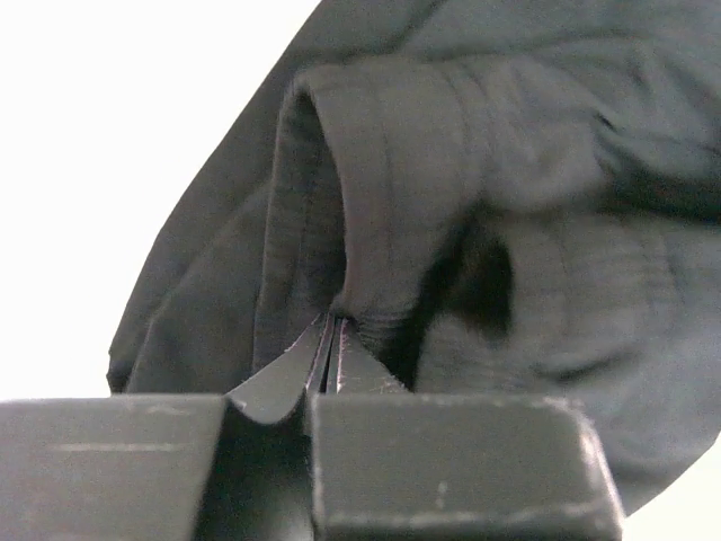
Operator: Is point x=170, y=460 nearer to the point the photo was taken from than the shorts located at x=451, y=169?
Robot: yes
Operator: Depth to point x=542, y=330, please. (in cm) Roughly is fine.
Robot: ~15 cm
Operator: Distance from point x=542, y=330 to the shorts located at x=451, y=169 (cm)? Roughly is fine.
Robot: ~6 cm
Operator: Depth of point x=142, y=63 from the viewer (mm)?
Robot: ~111 mm
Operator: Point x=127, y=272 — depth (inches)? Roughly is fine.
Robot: ~6 in
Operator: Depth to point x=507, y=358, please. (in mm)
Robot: ~151 mm
